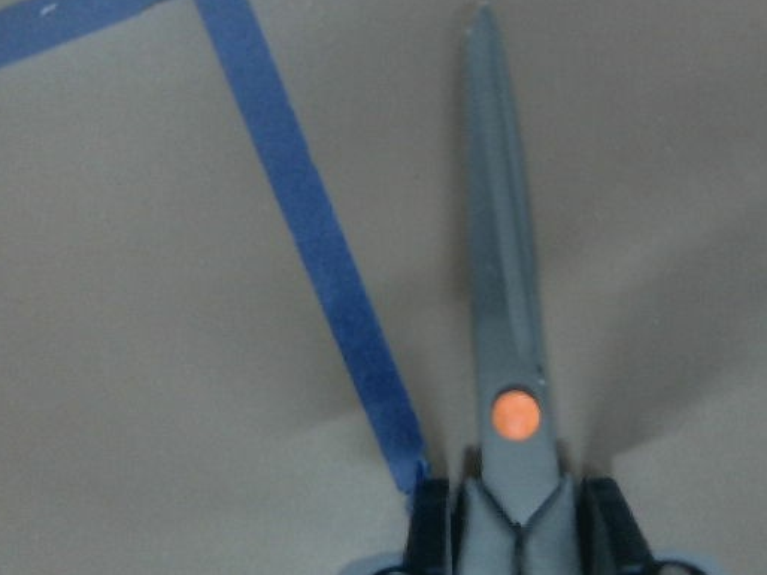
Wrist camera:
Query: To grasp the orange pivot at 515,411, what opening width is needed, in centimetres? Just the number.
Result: 1.0
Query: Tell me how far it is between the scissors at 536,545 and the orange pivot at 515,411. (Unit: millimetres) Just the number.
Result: 28
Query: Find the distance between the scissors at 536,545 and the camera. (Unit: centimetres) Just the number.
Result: 14.3
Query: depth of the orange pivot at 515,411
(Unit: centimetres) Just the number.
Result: 14.6
